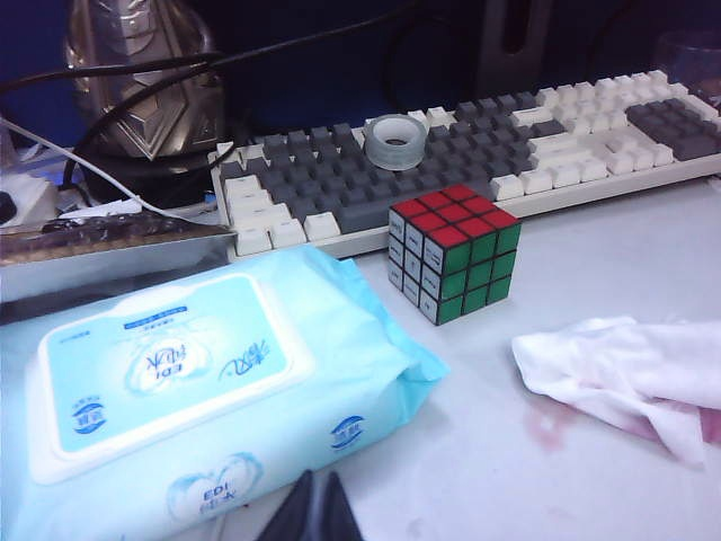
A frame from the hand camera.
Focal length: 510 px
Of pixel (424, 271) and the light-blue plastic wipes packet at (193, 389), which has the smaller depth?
the light-blue plastic wipes packet at (193, 389)

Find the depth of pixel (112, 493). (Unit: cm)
17.7 centimetres

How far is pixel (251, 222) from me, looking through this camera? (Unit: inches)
13.8 inches

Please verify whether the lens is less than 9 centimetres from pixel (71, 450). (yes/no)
no

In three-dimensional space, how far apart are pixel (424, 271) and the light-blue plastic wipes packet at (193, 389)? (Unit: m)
0.148 metres

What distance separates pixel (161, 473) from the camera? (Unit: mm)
182 millimetres

